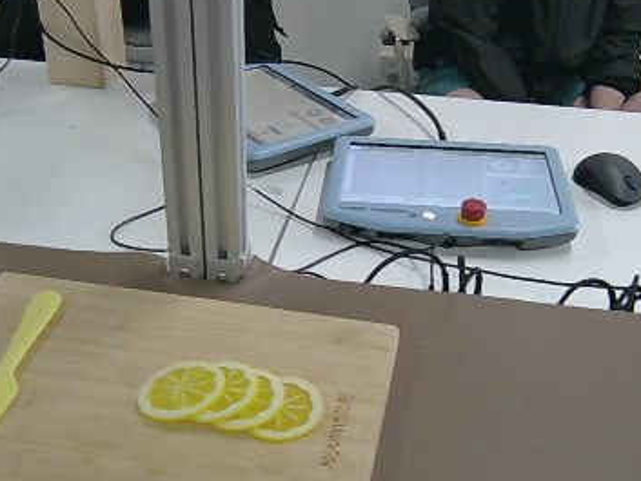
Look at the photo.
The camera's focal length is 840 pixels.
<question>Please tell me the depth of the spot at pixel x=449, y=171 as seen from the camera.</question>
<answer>The spot at pixel x=449, y=171 sits about 106.2 centimeters away.</answer>
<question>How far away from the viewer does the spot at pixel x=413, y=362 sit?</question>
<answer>It's about 63.6 centimeters away.</answer>
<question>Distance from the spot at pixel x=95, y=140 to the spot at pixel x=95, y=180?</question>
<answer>The distance is about 12.0 centimeters.</answer>
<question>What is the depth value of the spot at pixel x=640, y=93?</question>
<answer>Approximately 191.4 centimeters.</answer>
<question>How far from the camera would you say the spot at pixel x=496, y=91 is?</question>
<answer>The depth is 181.8 centimeters.</answer>
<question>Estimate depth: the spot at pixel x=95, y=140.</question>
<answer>118.8 centimeters from the camera.</answer>
